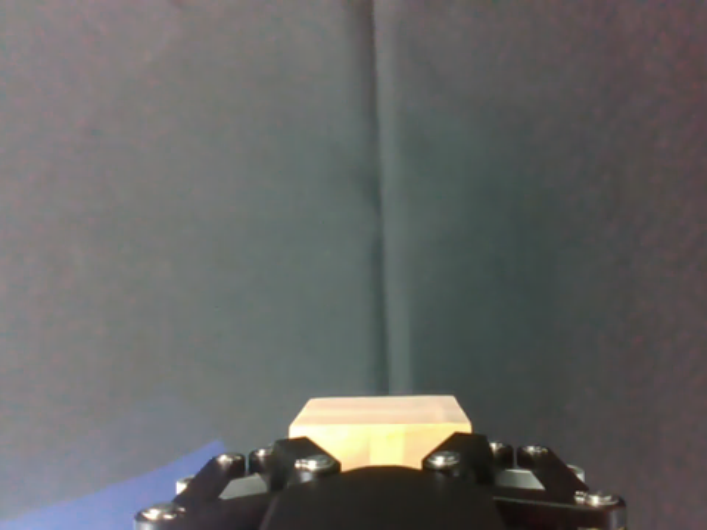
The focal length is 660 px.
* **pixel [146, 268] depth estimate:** 335 millimetres
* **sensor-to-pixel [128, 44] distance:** 339 millimetres
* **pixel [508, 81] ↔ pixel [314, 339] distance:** 162 millimetres
